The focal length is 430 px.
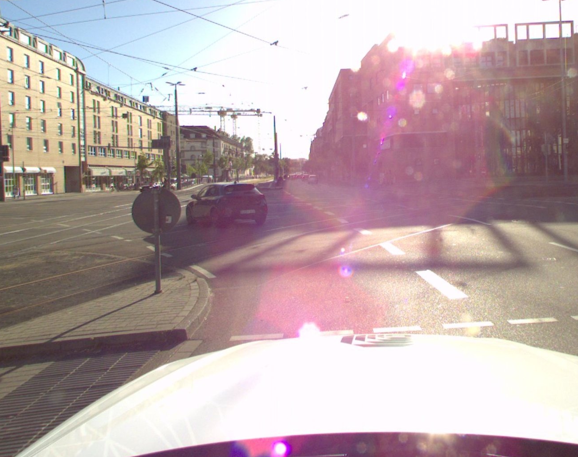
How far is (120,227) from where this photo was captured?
1672cm

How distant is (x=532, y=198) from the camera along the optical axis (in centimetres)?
1826

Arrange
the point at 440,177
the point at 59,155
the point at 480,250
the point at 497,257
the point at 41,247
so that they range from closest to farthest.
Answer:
the point at 497,257 → the point at 480,250 → the point at 41,247 → the point at 440,177 → the point at 59,155

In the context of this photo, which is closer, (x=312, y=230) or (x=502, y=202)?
(x=312, y=230)

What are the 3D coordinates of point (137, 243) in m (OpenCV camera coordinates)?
(-3.63, 0.31, 11.95)

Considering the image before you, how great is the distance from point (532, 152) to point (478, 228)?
4581 centimetres

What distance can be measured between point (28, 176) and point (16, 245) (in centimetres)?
5919

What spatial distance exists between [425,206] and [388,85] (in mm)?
43563

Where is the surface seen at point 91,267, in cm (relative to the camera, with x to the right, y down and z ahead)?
(-368, 67, 945)

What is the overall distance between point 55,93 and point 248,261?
73777mm

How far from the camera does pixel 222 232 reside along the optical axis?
1330cm

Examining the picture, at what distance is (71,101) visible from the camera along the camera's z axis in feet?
249

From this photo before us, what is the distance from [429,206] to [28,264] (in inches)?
545

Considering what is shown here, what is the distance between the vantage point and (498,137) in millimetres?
55697

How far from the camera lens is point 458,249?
793cm

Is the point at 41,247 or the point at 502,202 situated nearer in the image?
the point at 41,247

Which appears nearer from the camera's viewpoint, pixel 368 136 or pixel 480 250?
pixel 480 250

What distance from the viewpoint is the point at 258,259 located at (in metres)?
8.45

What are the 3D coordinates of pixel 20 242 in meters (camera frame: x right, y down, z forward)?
(-7.39, 0.26, 14.19)

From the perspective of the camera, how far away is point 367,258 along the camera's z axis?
25.1 feet

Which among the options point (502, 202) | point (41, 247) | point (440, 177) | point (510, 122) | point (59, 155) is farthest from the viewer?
point (59, 155)

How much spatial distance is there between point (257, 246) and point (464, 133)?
163ft

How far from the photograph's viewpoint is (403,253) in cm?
798
